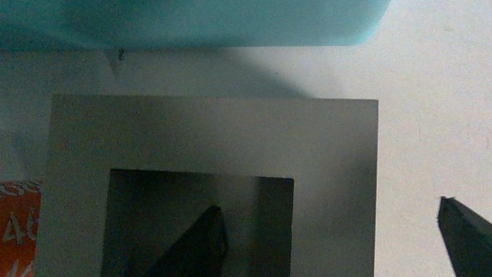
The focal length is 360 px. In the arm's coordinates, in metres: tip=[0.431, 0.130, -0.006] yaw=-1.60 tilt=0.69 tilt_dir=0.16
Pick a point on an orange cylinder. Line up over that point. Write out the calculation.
Orange cylinder: at (19, 198)
Spot straight below the gripper: (315, 211)
Offset right in the image ≈ -0.115 m
Offset up in the image ≈ 0.000 m
Image right, in the arm's axes = (cos(yaw), sin(yaw)) = (cos(-1.60), sin(-1.60)) = (-0.029, -1.000)
Image up, in the arm's axes = (-sin(yaw), cos(yaw)) = (1.000, -0.029)
Move = offset right × image right + offset up × image up = -0.115 × (-0.029, -1.000) + 0.000 × (1.000, -0.029) = (0.003, 0.115) m
Target = tip + move = (0.431, 0.130) + (0.003, 0.115) = (0.434, 0.245) m
Length of the move = √(0.003² + 0.115²) = 0.115 m
Lined up before moving (within 0.02 m)? 0.115 ≥ 0.02, so no
